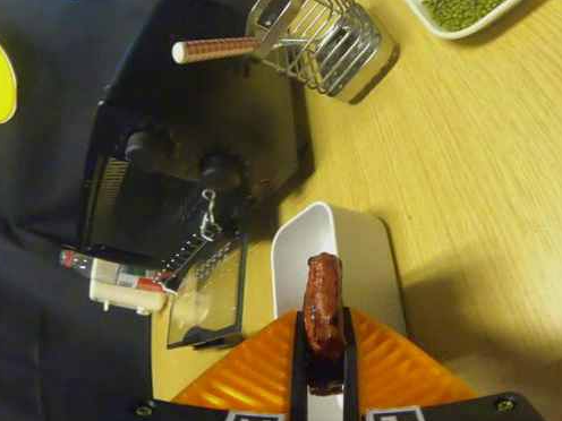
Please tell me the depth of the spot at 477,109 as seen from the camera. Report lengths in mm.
165 mm.
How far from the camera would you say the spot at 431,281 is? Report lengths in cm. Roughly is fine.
I'd estimate 17 cm.
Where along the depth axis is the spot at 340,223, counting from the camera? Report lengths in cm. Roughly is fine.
Approximately 19 cm.
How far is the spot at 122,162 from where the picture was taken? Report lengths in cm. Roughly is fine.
About 29 cm.
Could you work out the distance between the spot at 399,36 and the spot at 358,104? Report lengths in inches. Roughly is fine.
It's about 3 in.
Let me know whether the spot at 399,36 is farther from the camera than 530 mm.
no
